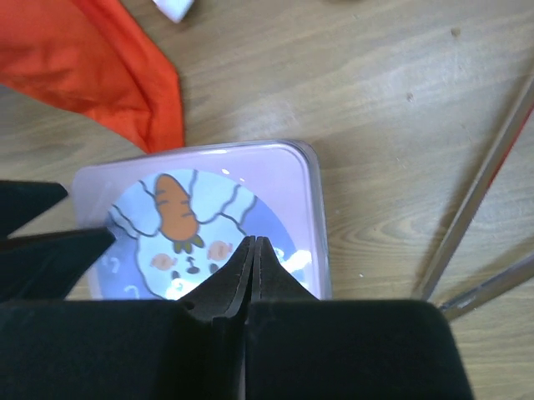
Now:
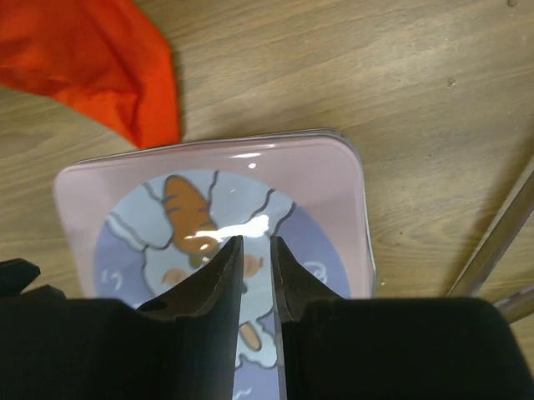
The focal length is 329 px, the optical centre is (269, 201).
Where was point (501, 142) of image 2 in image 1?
[457, 148]
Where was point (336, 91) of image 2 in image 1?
[314, 106]
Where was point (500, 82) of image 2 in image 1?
[451, 97]
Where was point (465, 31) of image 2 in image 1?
[418, 55]
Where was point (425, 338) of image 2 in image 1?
on the gripper
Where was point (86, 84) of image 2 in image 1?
[111, 103]
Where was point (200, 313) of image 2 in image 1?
on the gripper
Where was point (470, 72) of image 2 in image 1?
[425, 89]
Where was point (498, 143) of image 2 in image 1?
[454, 149]
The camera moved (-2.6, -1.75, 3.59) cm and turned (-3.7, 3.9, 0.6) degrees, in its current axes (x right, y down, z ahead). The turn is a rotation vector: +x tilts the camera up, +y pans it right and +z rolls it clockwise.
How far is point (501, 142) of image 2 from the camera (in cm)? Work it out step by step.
In image 1: (457, 148)
Lens distortion: small
Corrected for the turn = (457, 148) rotated by (3.7, -3.9, -0.6) degrees = (430, 126)
Disparity in x = 430 - 501 = -71 px
Pixels from centre = 430 - 269 = 161 px
Depth = (focal length × move right - pixels from centre × move ahead) / disparity = (329 × (-2.6) - 161 × 3.59) / (-71) = (-855.4 - 577.99) / (-71) = -1433.39 / (-71) = 20.2 cm
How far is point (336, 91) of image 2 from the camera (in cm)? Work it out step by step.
In image 1: (314, 106)
Lens distortion: small
Corrected for the turn = (314, 106) rotated by (3.7, -3.9, -0.6) degrees = (291, 83)
Disparity in x = 291 - 336 = -45 px
Pixels from centre = 291 - 269 = 22 px
Depth = (focal length × move right - pixels from centre × move ahead) / disparity = (329 × (-2.6) - 22 × 3.59) / (-45) = (-855.4 - 78.98) / (-45) = -934.38 / (-45) = 20.8 cm
